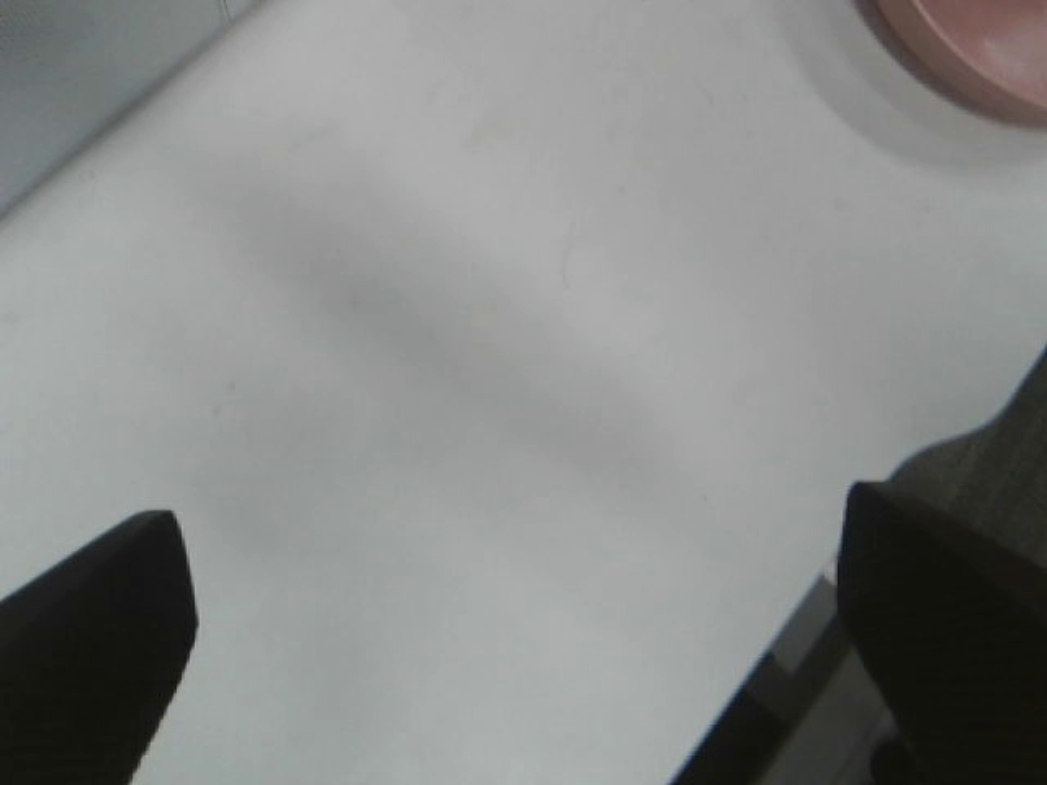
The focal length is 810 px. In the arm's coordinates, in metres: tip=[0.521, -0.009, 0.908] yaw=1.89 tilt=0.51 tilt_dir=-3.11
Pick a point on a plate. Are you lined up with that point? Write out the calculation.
Plate: pixel (974, 49)
Spot straight below the gripper: (430, 502)
Gap right in the picture ≈ 0.248 m
Gap up in the picture ≈ 0.210 m
Picture right, in the arm's axes = (cos(yaw), sin(yaw)) = (cos(1.89), sin(1.89)) = (-0.314, 0.949)
Picture up, in the arm's axes = (-sin(yaw), cos(yaw)) = (-0.949, -0.314)
Move = gap right × picture right + gap up × picture up = 0.248 × (-0.314, 0.949) + 0.210 × (-0.949, -0.314) = (-0.277, 0.169) m
New position = tip + move = (0.521, -0.009) + (-0.277, 0.169) = (0.244, 0.160) m
Distance to move = √((-0.277)² + 0.169²) = 0.324 m
Lined up (within 0.02 m)? 0.324 ≥ 0.02, so no
